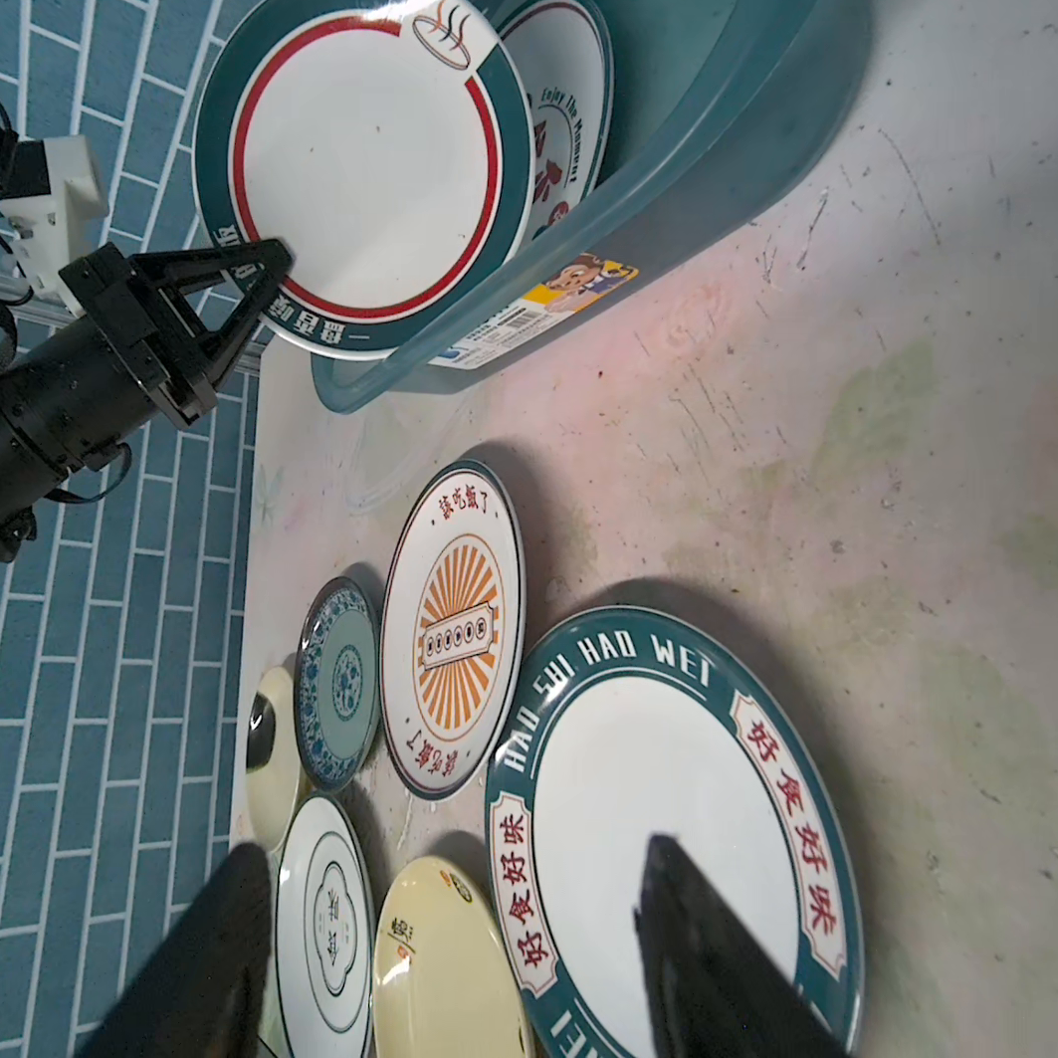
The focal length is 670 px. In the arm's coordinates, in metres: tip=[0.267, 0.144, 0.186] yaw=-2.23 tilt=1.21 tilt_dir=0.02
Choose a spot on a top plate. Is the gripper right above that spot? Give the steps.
Top plate: at (362, 130)
Where the gripper would land: (1004, 814)
Gap right in the picture ~ -0.158 m
Gap up in the picture ~ 0.292 m
Picture right, in the arm's axes = (cos(yaw), sin(yaw)) = (cos(-2.23), sin(-2.23)) = (-0.612, -0.790)
Picture up, in the arm's axes = (-sin(yaw), cos(yaw)) = (0.790, -0.612)
Move = gap right * picture right + gap up * picture up = -0.158 * (-0.612, -0.790) + 0.292 * (0.790, -0.612) = (0.327, -0.054) m
New position = tip + move = (0.267, 0.144) + (0.327, -0.054) = (0.594, 0.090) m
Length of the move = sqrt(0.327**2 + (-0.054)**2) = 0.331 m
Lined up (within 0.02 m)? 0.331 >= 0.02, so no
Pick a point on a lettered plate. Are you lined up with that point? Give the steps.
Lettered plate: at (648, 740)
Where the gripper would land: (1004, 814)
Gap right in the picture ~ -0.123 m
Gap up in the picture ~ 0.017 m
Picture right, in the arm's axes = (cos(yaw), sin(yaw)) = (cos(-2.23), sin(-2.23)) = (-0.612, -0.790)
Picture up, in the arm's axes = (-sin(yaw), cos(yaw)) = (0.790, -0.612)
Move = gap right * picture right + gap up * picture up = -0.123 * (-0.612, -0.790) + 0.017 * (0.790, -0.612) = (0.089, 0.087) m
New position = tip + move = (0.267, 0.144) + (0.089, 0.087) = (0.356, 0.231) m
Length of the move = sqrt(0.089**2 + 0.087**2) = 0.124 m
Lined up (within 0.02 m)? 0.124 >= 0.02, so no
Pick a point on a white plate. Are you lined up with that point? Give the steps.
White plate: at (456, 582)
Where the gripper would land: (1004, 814)
Gap right in the picture ~ -0.258 m
Gap up in the picture ~ 0.104 m
Picture right, in the arm's axes = (cos(yaw), sin(yaw)) = (cos(-2.23), sin(-2.23)) = (-0.612, -0.790)
Picture up, in the arm's axes = (-sin(yaw), cos(yaw)) = (0.790, -0.612)
Move = gap right * picture right + gap up * picture up = -0.258 * (-0.612, -0.790) + 0.104 * (0.790, -0.612) = (0.240, 0.140) m
New position = tip + move = (0.267, 0.144) + (0.240, 0.140) = (0.507, 0.284) m
Length of the move = sqrt(0.240**2 + 0.140**2) = 0.278 m
Lined up (within 0.02 m)? 0.278 >= 0.02, so no
